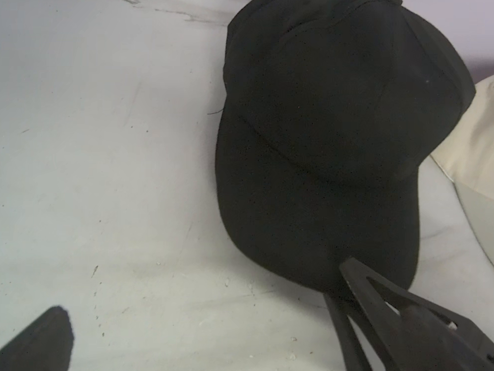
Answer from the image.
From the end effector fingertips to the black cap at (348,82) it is 172 mm.
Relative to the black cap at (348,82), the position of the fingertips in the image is lower.
